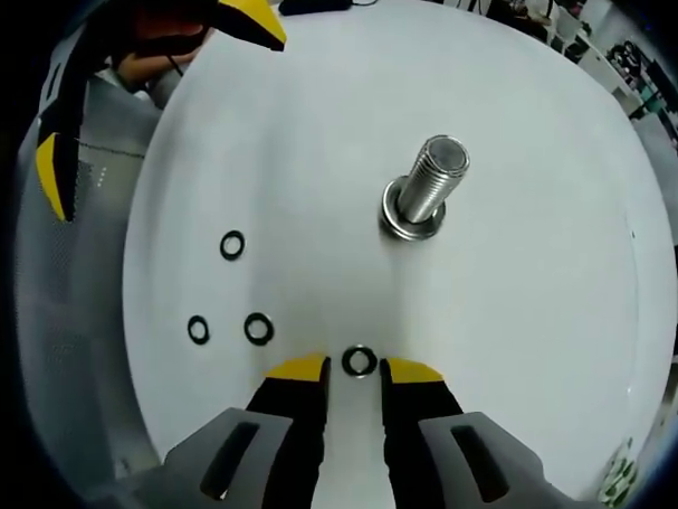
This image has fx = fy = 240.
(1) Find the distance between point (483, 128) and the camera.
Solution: 149 mm
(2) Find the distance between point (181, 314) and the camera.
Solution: 131 mm
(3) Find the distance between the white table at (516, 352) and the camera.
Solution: 115 mm
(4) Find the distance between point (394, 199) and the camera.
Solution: 122 mm
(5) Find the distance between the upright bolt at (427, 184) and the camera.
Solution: 83 mm
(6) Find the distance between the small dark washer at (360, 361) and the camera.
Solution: 121 mm
